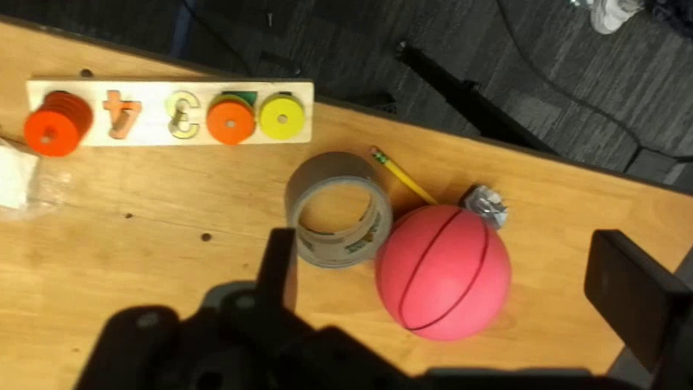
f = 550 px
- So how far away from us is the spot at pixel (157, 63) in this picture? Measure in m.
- 0.424 m.
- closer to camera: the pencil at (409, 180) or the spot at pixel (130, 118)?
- The spot at pixel (130, 118).
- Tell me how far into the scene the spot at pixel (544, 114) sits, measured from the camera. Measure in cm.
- 161.6 cm.
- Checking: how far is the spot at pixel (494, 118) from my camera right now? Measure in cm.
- 90.7 cm.
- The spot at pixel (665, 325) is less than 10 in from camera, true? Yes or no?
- Yes.
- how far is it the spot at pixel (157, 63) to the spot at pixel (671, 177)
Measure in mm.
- 1830 mm.
